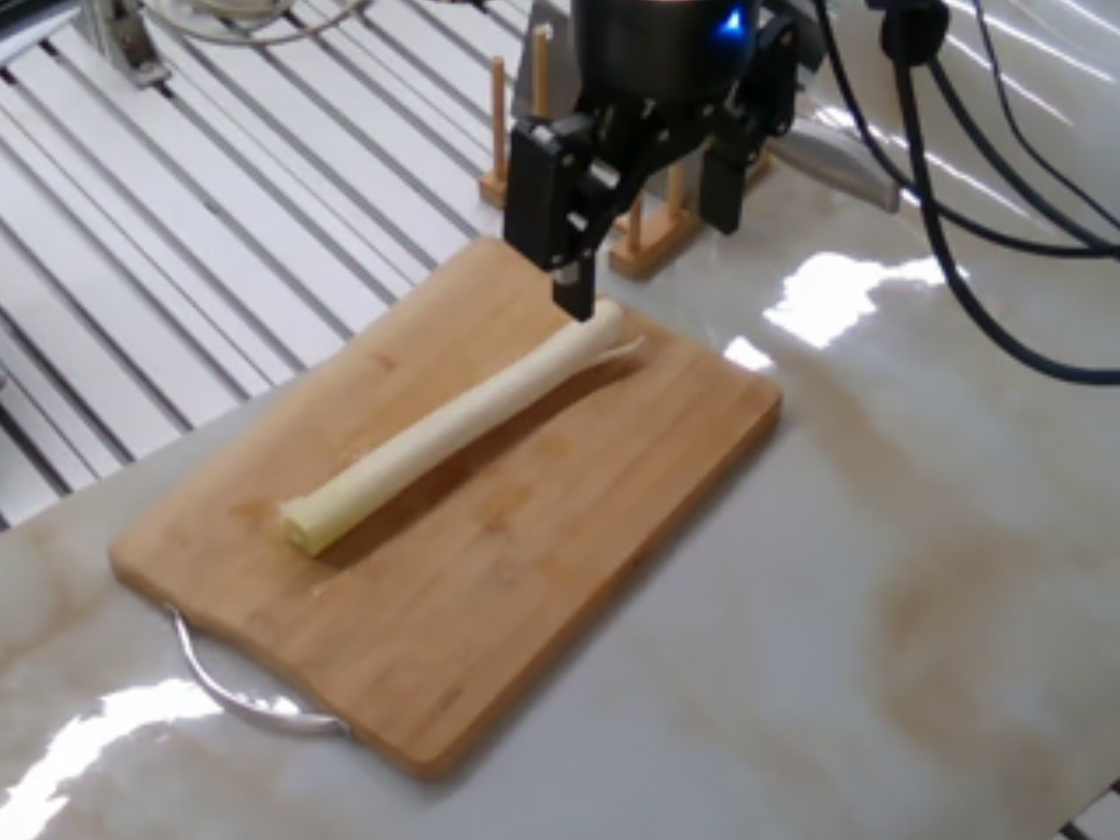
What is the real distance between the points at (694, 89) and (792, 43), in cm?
8.7
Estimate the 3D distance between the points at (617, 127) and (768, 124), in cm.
10.3
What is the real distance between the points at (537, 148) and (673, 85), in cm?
5.9
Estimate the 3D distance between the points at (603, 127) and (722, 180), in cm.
10.8
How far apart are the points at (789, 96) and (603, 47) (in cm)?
12.3
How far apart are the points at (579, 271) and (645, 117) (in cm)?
7.4
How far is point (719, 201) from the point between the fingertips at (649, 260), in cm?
4.4
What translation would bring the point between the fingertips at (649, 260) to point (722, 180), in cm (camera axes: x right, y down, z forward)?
3.3, -3.6, -0.4
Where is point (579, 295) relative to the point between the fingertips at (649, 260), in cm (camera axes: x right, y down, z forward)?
-3.2, 2.2, -3.4
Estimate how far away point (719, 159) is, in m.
0.736
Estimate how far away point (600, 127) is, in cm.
64.7
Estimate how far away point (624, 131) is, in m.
0.655
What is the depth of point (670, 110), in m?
0.666
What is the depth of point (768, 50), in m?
0.694
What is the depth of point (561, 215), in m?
0.659
